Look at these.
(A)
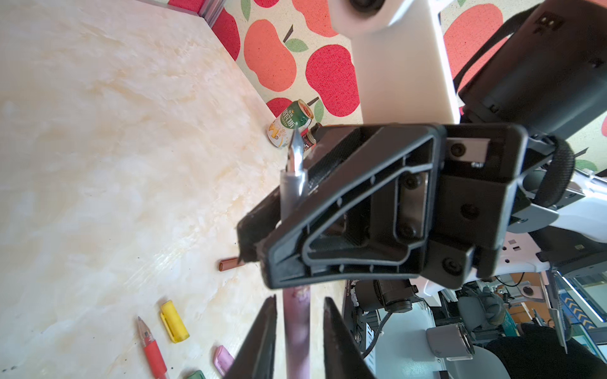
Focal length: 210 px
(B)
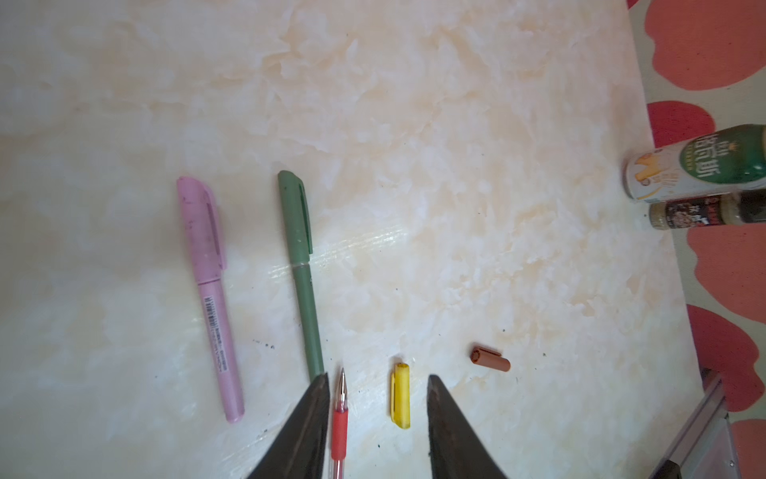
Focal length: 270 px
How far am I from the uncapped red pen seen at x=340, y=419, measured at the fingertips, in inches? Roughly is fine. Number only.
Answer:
5
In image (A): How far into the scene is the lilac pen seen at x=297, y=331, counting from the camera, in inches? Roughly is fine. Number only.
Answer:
4
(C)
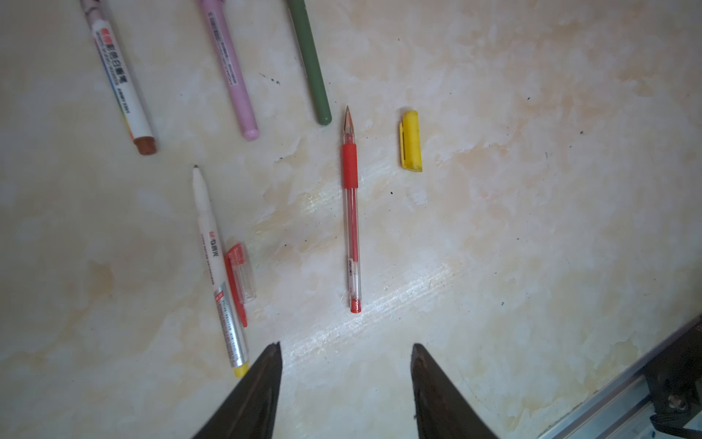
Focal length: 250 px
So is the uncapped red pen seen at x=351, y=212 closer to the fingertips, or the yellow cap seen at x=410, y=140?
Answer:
uncapped red pen
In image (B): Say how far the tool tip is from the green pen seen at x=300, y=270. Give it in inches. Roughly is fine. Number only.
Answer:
4
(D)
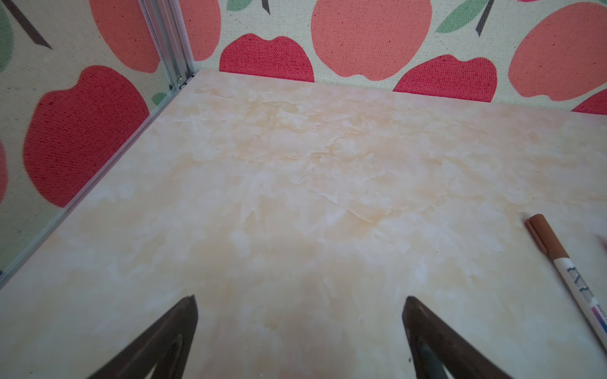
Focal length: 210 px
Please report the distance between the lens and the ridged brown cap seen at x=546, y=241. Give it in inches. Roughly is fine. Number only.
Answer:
8
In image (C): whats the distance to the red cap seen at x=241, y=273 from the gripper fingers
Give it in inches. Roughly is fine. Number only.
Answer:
4
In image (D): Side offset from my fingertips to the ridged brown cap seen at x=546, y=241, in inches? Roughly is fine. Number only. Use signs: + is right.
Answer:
+9
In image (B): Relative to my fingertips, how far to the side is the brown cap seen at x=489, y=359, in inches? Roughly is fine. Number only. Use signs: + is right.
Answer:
+4
